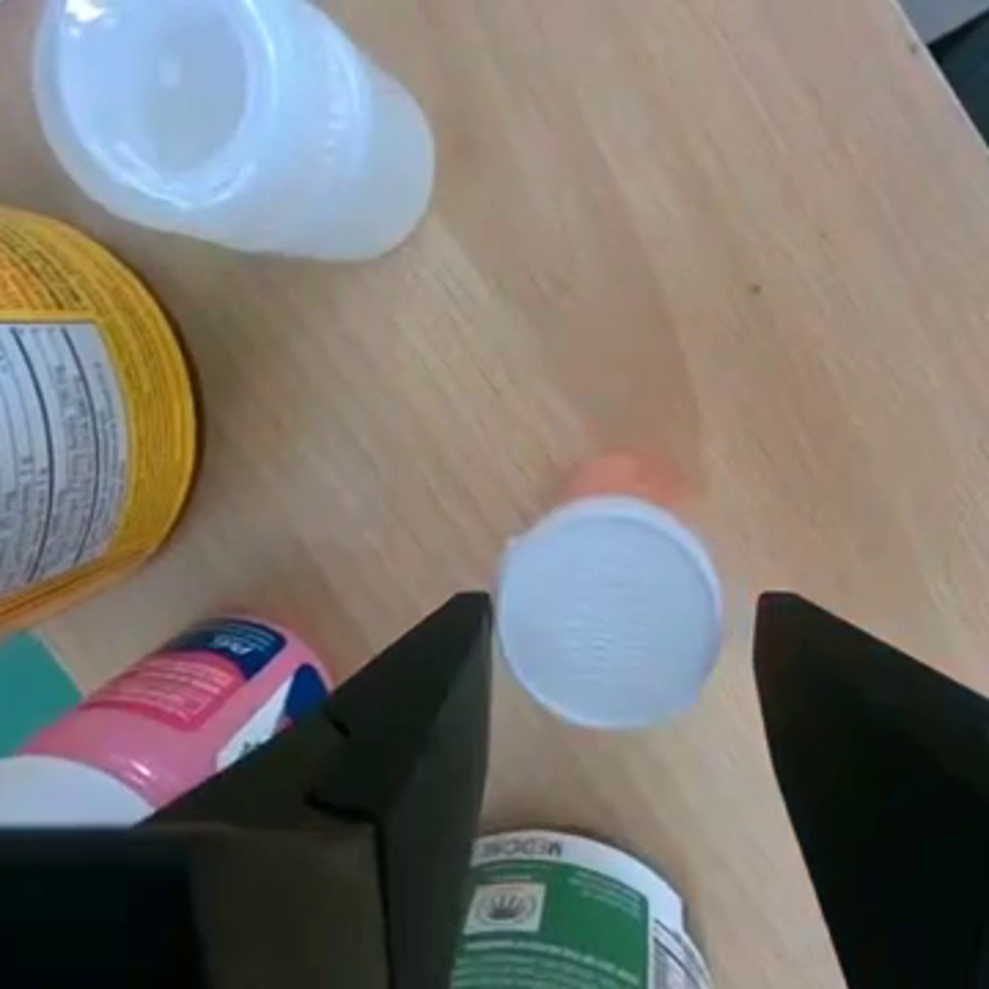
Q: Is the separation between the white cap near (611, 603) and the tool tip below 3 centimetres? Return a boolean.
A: True
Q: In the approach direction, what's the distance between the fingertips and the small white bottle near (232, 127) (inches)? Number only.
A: 0.4
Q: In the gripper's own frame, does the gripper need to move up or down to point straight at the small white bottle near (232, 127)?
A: up
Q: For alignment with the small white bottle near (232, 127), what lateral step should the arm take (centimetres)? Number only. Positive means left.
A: 4.6
